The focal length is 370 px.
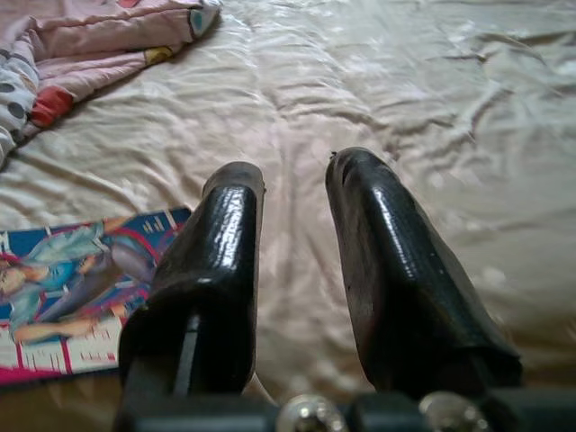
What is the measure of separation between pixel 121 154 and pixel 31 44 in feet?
0.83

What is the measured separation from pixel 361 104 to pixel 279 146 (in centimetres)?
16.8

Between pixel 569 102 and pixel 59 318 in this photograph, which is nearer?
pixel 59 318

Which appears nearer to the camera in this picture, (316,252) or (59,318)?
(59,318)

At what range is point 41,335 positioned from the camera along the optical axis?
286 millimetres

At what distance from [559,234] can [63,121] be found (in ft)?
2.05

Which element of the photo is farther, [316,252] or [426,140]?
[426,140]

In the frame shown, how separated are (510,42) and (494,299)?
63.1cm

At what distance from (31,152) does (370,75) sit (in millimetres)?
517

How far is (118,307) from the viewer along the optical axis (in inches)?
11.97

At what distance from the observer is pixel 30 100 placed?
1.504ft

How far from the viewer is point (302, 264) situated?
35.6 centimetres

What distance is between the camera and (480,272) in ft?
1.18

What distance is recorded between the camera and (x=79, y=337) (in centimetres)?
28.6

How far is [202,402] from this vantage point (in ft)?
0.17

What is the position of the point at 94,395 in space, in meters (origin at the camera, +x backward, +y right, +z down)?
(-0.274, -0.147, 0.140)

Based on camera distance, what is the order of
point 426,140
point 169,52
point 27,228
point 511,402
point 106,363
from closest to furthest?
point 511,402, point 106,363, point 27,228, point 426,140, point 169,52

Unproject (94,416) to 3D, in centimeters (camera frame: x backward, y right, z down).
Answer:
(-27.2, -14.5, 15.5)

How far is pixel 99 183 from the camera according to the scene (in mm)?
414

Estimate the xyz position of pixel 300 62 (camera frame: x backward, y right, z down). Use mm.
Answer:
(-639, 23, -263)

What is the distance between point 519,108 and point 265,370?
21.88 inches

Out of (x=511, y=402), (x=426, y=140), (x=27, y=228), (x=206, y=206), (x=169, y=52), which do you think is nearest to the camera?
(x=511, y=402)

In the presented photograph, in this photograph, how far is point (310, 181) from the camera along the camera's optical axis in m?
0.44
